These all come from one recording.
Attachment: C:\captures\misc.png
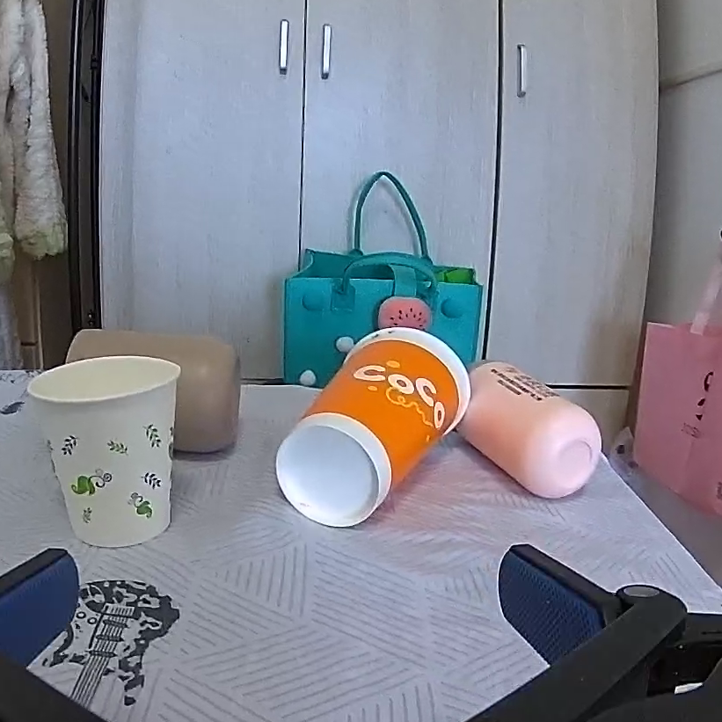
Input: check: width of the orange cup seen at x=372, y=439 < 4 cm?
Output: No.
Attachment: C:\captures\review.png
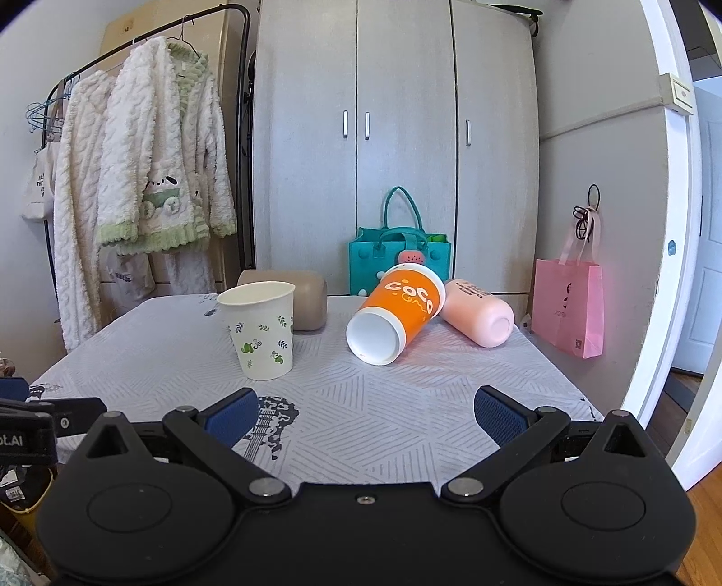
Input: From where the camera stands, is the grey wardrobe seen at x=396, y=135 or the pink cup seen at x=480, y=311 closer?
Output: The pink cup.
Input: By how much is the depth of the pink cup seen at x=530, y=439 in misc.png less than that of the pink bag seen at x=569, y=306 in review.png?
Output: 48.8 cm.
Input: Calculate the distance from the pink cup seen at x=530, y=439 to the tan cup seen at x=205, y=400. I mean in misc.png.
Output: 19.1 cm.
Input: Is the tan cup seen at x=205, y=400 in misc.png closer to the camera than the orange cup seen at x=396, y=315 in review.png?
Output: No.
